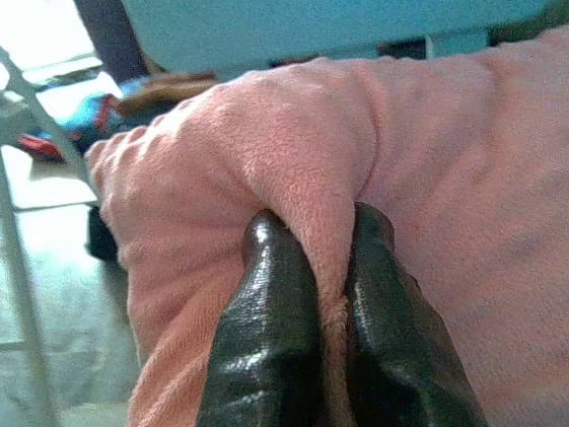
- So which is further, the point at (x=112, y=338) or the point at (x=551, y=214)? Answer in JSON.
- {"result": "point at (x=112, y=338)"}
- Check if the point at (x=172, y=7) is closer to camera than the point at (x=565, y=270). Answer in JSON.
- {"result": false}
- Checking: how far is the point at (x=199, y=182) from my camera right now, in millimeters? Answer in JSON.
- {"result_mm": 110}
- Need depth of the point at (x=507, y=175) from the camera. Measure in millimeters. Answer in JSON.
- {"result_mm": 111}
- dist the point at (x=112, y=338) to the point at (x=172, y=7), in millimeters? Answer in JSON.
- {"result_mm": 590}
- please estimate depth for the point at (x=219, y=222)
Measure in millimeters. Answer in JSON.
- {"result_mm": 112}
- how far between the point at (x=565, y=270) and the point at (x=219, y=222)
Measure in millimeters. Answer in JSON.
- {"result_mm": 84}
- I'm wondering how far the point at (x=199, y=182) is from the point at (x=507, y=175). Measure in millimeters. Answer in JSON.
- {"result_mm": 83}
